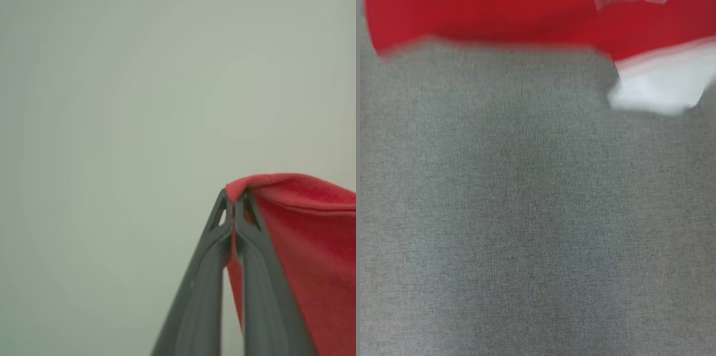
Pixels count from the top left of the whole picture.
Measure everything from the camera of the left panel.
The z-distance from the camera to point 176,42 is 38.2 cm.
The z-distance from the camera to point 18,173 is 37.7 cm.
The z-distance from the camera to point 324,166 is 34.4 cm.
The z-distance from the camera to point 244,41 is 37.4 cm.
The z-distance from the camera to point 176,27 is 40.2 cm.
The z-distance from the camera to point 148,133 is 36.5 cm.
